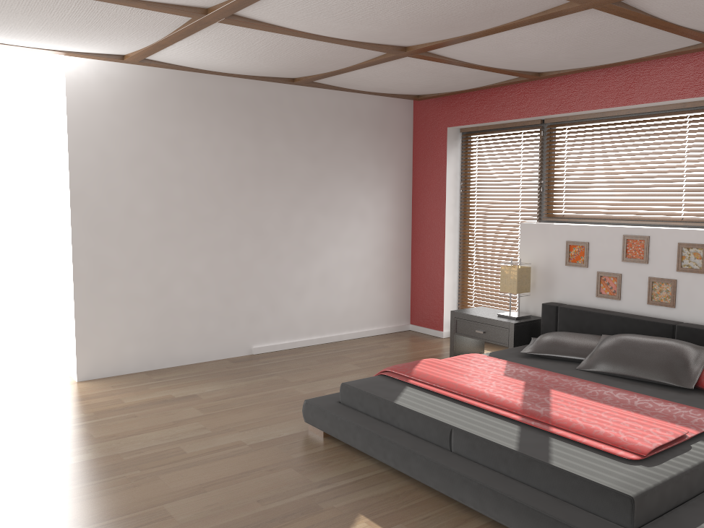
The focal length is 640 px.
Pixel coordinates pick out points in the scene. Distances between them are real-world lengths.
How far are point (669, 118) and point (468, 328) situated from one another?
2.25 metres

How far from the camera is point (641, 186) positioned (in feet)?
16.2

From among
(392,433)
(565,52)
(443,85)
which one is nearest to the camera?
(392,433)

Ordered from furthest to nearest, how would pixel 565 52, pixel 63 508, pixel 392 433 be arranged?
pixel 565 52 > pixel 392 433 > pixel 63 508

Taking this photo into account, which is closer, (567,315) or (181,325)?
(567,315)

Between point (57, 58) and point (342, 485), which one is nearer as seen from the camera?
point (342, 485)

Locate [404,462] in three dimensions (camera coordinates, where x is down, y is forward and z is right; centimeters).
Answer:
(97, 314, 26)

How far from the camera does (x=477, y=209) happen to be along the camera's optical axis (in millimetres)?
6292

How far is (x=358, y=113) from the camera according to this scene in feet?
20.5

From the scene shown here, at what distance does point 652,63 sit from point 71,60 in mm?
4214

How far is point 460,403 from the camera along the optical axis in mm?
3438

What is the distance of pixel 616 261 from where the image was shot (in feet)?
15.9

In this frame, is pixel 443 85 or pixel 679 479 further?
pixel 443 85

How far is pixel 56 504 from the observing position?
2926 millimetres

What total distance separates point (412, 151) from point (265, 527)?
4.70m

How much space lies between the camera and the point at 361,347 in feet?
19.8

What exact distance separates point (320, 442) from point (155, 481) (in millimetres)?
952

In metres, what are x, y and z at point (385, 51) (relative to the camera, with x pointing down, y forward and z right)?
(-1.39, 4.21, 0.22)

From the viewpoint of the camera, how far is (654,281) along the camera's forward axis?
15.1 ft

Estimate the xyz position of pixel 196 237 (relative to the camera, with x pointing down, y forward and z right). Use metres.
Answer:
(-0.22, 5.36, -1.30)

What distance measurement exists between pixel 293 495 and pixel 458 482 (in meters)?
0.78

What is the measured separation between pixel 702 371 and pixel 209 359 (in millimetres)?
3727

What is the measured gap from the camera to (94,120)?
479 cm
